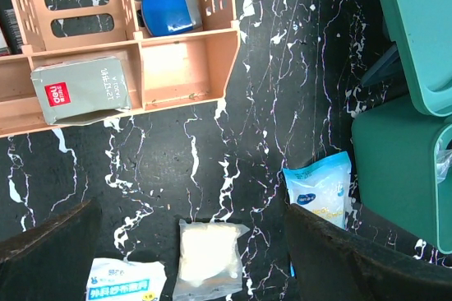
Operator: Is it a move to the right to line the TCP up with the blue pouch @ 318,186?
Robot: Yes
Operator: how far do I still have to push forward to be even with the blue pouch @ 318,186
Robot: The blue pouch @ 318,186 is 160 mm ahead.
